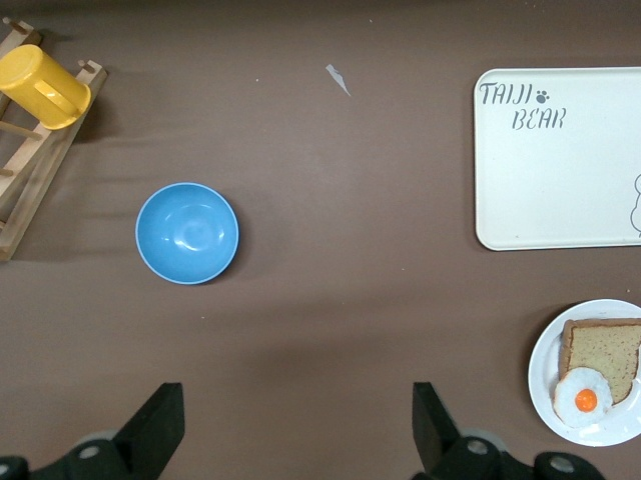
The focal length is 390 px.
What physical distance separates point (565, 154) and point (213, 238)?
530 millimetres

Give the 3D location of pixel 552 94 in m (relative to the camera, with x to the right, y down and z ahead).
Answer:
(0.337, -0.221, 0.566)

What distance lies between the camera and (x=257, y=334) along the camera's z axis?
568mm

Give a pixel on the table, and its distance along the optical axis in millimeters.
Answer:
(300, 430), 577 millimeters

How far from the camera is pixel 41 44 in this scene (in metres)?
0.54

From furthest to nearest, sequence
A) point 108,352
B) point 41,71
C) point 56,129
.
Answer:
point 108,352, point 56,129, point 41,71

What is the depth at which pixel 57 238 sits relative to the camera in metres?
0.55

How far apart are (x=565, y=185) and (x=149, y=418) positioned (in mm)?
631

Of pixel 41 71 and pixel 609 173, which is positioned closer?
pixel 41 71

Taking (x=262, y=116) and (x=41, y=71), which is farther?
(x=262, y=116)

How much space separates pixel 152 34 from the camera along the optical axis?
21.31 inches

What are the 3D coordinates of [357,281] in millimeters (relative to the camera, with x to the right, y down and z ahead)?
(49, 54, 570)

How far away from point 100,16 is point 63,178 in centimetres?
23.3

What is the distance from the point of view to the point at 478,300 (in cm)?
57.9

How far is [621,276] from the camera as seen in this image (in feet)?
1.93

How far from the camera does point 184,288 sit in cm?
56.1

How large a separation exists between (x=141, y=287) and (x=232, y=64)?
0.34 m

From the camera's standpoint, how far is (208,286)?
562 millimetres
